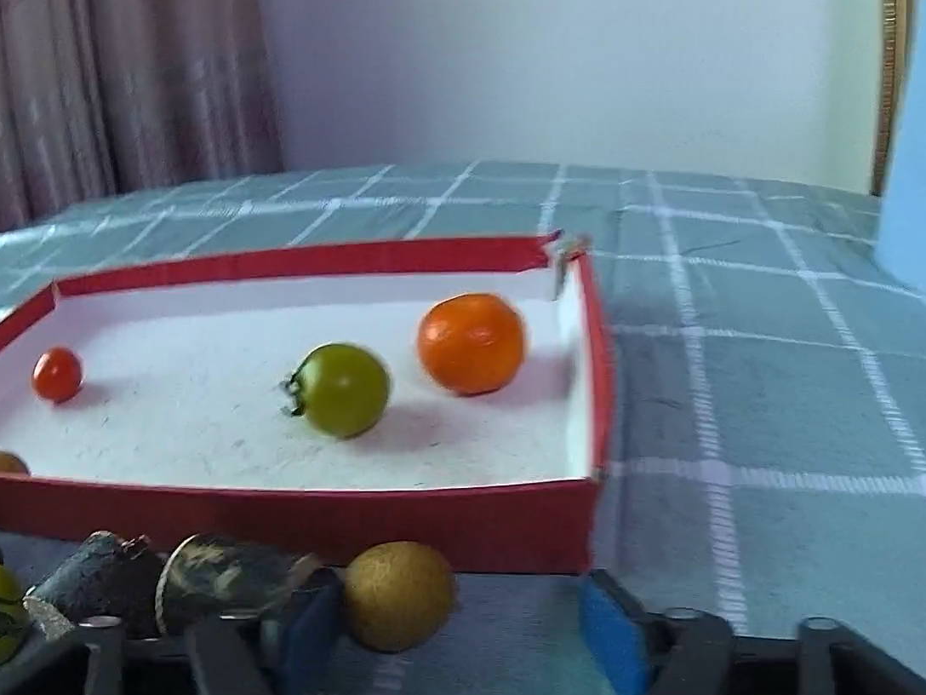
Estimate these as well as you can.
Input: In physical terms, which is narrower: the orange at pixel (470,341) or the small yellow-brown fruit at pixel (399,587)?
A) the orange
B) the small yellow-brown fruit
Output: B)
Input: which direction in depth does the small yellow-brown fruit at pixel (399,587) travel to get to the green tomato at pixel (338,387): farther from the camera or closer to it?
A) farther
B) closer
Output: A)
Input: Image-space vertical direction needed to move the green tomato at pixel (338,387) onto the small yellow-brown fruit at pixel (399,587): up or down?
A) down
B) up
Output: A)
Input: On screen, must the orange at pixel (470,341) move down or up to reach the small yellow-brown fruit at pixel (399,587)?
A) up
B) down
Output: B)
Input: When the small yellow-brown fruit at pixel (399,587) is moved over to the orange at pixel (470,341), does it end up farther from the camera or closer to it?
A) farther
B) closer
Output: A)
Input: Is the green tomato at pixel (338,387) narrow enough to grasp if the fingers open to 2 centimetres?
A) Yes
B) No
Output: B)
